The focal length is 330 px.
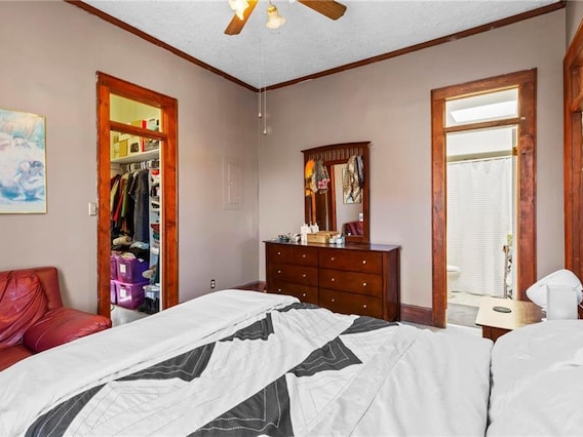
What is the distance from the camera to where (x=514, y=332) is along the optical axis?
1344mm

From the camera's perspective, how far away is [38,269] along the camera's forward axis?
2364 mm

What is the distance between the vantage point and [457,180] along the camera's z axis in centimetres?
510

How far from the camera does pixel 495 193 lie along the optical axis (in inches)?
189

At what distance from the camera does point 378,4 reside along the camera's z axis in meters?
2.77

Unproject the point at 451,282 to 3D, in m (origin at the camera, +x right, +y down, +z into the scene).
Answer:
(2.34, 0.94, 4.93)

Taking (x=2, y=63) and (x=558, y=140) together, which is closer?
(x=2, y=63)

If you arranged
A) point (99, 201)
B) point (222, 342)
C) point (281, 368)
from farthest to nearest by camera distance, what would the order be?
point (99, 201) > point (222, 342) > point (281, 368)

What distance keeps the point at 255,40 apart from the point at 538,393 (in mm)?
3468

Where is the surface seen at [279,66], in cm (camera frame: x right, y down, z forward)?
(-14, -180, 393)

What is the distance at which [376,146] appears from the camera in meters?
3.79

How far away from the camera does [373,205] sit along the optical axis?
12.5ft

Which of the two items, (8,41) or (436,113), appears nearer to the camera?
(8,41)

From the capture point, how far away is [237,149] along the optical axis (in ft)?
14.3

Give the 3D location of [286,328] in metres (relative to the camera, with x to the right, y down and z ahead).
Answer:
(-0.02, 0.51, 1.54)

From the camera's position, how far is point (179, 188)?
11.7ft

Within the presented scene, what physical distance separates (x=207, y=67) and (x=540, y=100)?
3373 millimetres

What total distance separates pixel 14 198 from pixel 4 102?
2.22 feet

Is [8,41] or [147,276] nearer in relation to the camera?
[8,41]

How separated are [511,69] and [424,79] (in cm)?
75

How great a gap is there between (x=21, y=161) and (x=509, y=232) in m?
5.50

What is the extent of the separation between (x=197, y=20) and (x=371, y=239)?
2795 millimetres

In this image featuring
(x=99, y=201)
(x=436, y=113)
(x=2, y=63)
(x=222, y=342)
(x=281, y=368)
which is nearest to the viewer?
(x=281, y=368)
